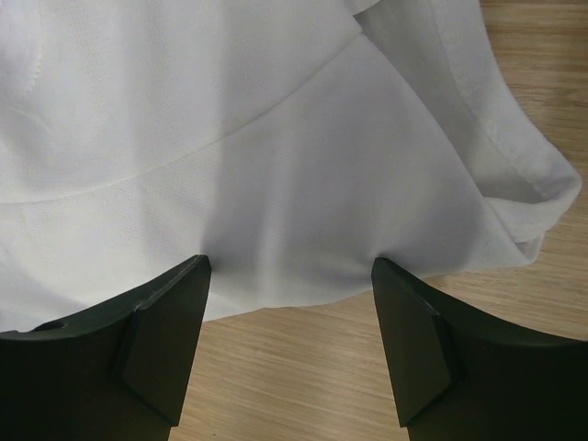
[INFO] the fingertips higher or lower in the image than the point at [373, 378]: Higher.
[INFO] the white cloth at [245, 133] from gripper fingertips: 55 mm.
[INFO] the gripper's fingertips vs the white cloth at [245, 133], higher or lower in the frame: Lower.
